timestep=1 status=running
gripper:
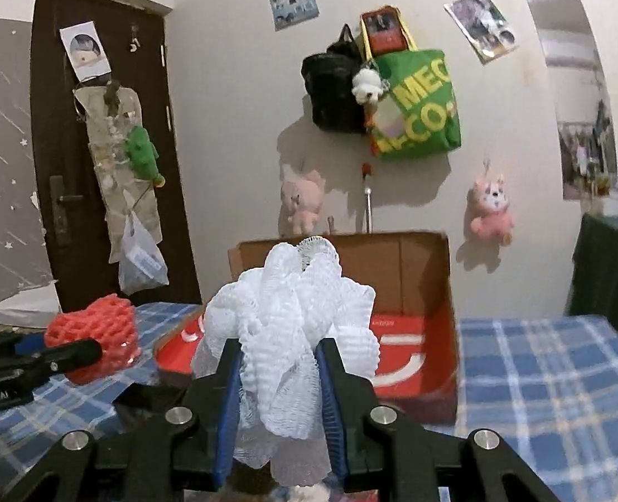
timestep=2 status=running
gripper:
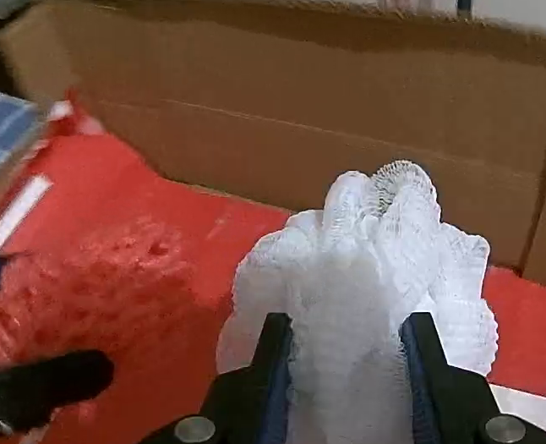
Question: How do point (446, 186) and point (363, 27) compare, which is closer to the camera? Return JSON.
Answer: {"result": "point (363, 27)"}

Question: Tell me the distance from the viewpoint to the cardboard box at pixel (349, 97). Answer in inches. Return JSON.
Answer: {"result_in": 8.6}

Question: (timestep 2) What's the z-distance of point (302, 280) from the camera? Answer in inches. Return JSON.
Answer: {"result_in": 4.7}

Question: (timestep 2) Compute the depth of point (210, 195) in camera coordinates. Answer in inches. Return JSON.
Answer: {"result_in": 12.9}

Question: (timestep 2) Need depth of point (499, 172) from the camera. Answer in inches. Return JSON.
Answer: {"result_in": 8.1}

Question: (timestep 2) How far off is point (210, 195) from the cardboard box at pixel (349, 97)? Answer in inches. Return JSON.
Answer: {"result_in": 5.3}

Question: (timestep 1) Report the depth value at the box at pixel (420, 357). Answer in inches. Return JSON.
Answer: {"result_in": 16.2}

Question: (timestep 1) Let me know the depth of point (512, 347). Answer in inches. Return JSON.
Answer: {"result_in": 15.5}

